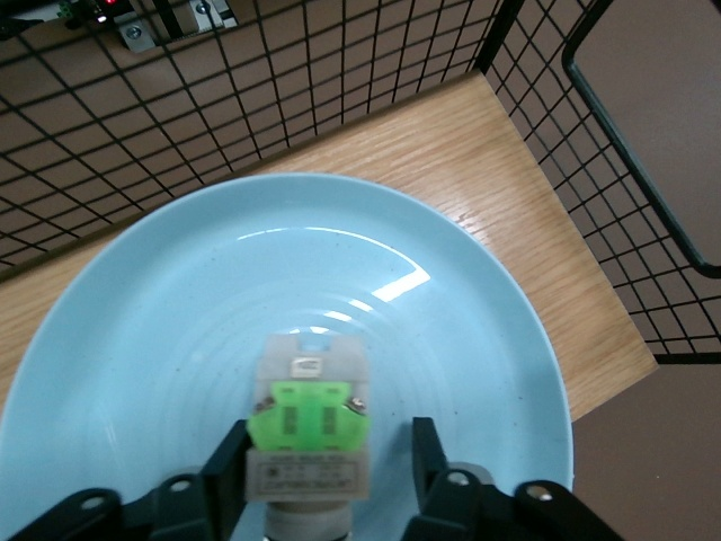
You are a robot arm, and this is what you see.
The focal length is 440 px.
the depth at the button located at [328, 451]? (in m) Round it. Reply in plain English.
Answer: The depth is 0.13 m.
Which is further into the scene, pixel [201, 316] or pixel [634, 96]? Reply in plain English.
Answer: Pixel [634, 96] lies farther out.
Estimate how far from the lens pixel [150, 267] is. (in m) Round it. Reply in plain English.
Answer: I'd say 0.16 m.
Tell me the distance from the viewpoint to the plate located at [451, 316]. (in m) Round it. Reply in plain English.
Answer: 0.16 m, roughly.
I want to know how far pixel [319, 444] is from the camera. (in m) Round it. Reply in plain English.
Answer: I'd estimate 0.13 m.
How distant is the plate located at [451, 316] from pixel [319, 444]? (in m) Round it. Reply in plain English.
Answer: Somewhere around 0.07 m.
Estimate the distance from the camera to pixel [245, 415]. (in m) Round it. Reply in plain English.
Answer: Somewhere near 0.16 m.
